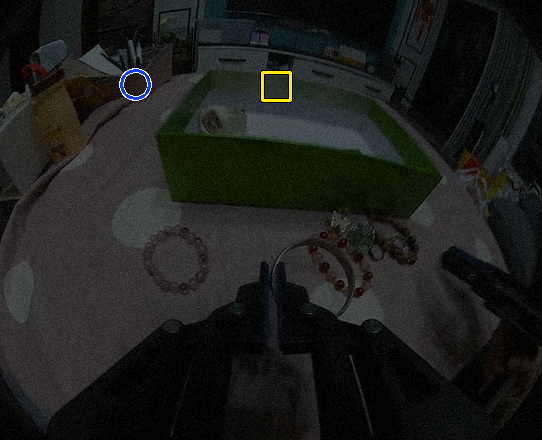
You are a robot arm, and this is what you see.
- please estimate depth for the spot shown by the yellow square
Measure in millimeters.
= 277
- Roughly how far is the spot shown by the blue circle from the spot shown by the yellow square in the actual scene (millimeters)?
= 277
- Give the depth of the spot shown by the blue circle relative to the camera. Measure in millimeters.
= 281
